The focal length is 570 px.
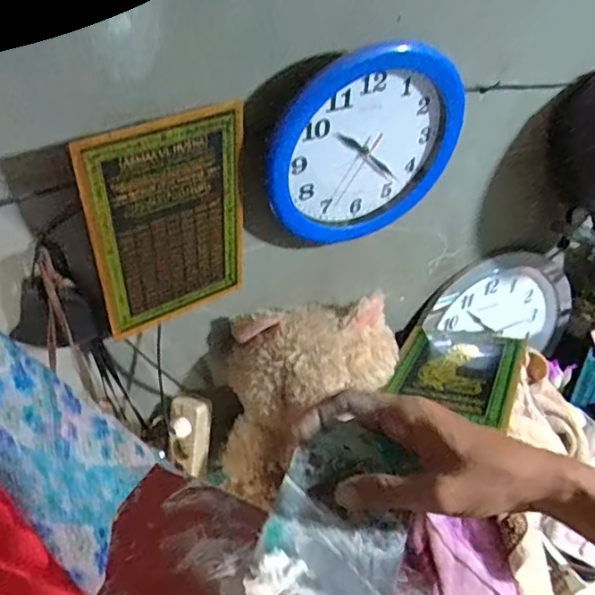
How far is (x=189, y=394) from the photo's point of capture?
930 millimetres

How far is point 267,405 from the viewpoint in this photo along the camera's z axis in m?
0.866

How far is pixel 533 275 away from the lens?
1149 mm

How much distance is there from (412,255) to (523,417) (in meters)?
0.354

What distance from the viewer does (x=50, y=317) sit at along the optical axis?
0.714 m

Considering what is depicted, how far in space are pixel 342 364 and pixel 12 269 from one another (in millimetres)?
457

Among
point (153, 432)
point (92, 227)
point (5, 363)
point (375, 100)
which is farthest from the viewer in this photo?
point (153, 432)

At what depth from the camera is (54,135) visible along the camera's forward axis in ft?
1.981

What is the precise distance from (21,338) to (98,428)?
19.7 centimetres

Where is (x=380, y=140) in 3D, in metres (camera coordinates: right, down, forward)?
(0.110, -0.208, 0.756)

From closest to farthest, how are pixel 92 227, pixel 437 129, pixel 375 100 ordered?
1. pixel 92 227
2. pixel 375 100
3. pixel 437 129

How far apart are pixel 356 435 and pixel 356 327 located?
1.642ft

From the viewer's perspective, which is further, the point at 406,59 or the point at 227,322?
the point at 227,322

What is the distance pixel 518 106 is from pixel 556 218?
27.7cm

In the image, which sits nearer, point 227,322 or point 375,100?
point 375,100

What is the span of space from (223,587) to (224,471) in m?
0.684

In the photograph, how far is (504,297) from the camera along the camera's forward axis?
1167 mm

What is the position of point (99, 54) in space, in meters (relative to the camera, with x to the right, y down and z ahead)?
(-0.203, -0.250, 0.583)

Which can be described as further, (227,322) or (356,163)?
(227,322)

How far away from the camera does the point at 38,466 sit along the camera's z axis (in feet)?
1.749

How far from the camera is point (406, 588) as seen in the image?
1.198 ft

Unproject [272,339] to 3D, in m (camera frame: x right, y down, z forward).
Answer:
(-0.036, 0.063, 0.844)

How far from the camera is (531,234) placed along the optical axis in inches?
44.59
